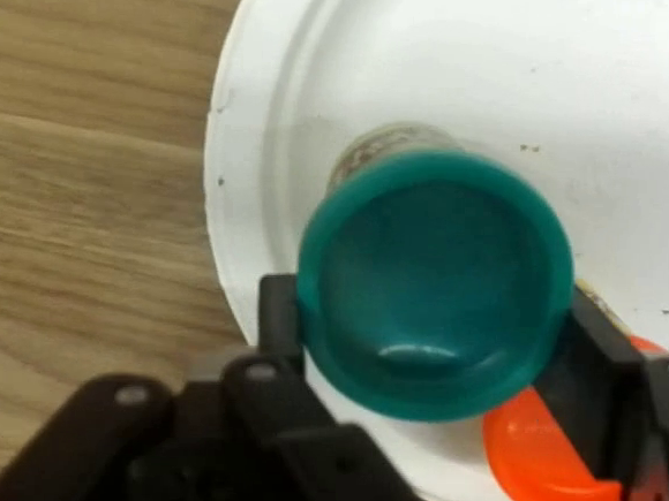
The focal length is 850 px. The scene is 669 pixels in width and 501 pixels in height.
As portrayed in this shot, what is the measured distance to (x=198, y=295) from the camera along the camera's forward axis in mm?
256

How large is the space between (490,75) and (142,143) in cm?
9.7

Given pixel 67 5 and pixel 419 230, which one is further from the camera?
pixel 67 5

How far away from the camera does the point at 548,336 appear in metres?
0.15

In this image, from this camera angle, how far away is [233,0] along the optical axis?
0.22 meters

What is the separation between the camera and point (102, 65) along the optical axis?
0.739 ft

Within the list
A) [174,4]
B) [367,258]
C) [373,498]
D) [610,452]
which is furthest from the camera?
[174,4]

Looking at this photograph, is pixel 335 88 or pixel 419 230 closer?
pixel 419 230

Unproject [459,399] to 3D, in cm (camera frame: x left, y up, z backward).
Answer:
(-2.2, -2.7, -15.5)

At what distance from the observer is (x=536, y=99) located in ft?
0.74

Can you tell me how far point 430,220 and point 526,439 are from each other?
0.258 ft

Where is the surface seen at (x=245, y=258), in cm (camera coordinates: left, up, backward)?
(2.5, -0.2, -22.9)

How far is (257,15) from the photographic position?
8.03 inches

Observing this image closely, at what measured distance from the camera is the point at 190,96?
22.9cm

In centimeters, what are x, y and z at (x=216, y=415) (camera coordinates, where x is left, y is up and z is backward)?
(1.7, -2.4, -12.2)

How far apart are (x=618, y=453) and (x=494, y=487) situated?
0.415 feet

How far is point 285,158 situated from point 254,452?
0.13 meters

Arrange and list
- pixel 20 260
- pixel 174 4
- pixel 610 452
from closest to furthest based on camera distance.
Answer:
pixel 610 452 < pixel 174 4 < pixel 20 260

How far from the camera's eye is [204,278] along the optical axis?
0.25 m

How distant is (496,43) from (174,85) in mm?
86

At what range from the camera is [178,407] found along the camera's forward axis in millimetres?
123

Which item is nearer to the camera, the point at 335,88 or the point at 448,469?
the point at 335,88

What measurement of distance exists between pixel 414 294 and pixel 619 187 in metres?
0.10
